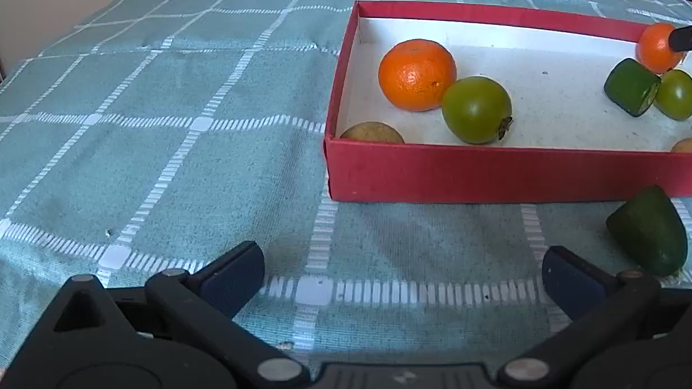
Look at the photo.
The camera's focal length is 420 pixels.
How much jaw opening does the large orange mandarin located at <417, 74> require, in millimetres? 43 millimetres
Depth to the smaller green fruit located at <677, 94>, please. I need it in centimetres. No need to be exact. 24 centimetres
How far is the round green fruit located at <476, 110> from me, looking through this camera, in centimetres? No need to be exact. 20 centimetres
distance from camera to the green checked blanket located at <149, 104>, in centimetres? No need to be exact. 24 centimetres
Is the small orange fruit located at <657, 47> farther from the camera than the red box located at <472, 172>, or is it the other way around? the small orange fruit
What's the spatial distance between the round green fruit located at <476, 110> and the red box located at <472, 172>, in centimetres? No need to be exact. 4 centimetres
